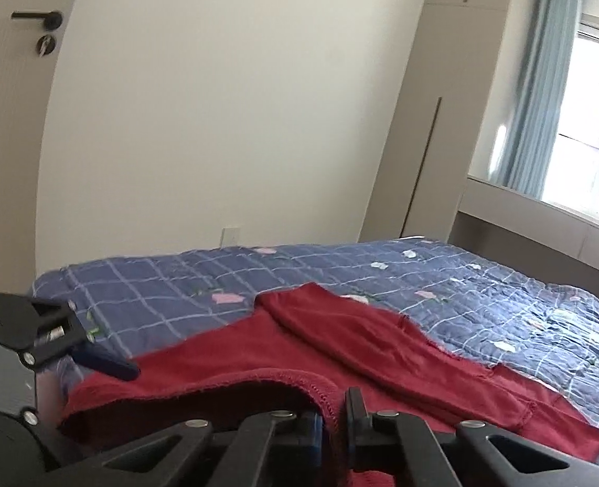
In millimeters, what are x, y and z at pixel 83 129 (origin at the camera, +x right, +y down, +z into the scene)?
(-743, -413, 1164)

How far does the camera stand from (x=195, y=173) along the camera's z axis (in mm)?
1532

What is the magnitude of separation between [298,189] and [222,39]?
2.750 ft

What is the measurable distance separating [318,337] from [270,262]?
29.6 cm

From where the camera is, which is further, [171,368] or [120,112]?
[120,112]

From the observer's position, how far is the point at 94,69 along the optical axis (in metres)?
1.114

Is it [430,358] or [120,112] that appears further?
[120,112]

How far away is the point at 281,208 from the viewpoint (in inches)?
75.09

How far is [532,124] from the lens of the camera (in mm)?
2044

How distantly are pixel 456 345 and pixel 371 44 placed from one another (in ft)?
5.982

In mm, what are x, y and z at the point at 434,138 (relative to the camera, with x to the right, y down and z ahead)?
(743, -613, 2074)

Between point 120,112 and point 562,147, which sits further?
point 562,147

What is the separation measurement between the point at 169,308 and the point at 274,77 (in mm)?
1381

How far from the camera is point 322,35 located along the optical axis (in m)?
1.690

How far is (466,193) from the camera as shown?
1981 millimetres

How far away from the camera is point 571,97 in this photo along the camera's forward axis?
2.016 m

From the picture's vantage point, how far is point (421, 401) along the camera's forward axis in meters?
0.389
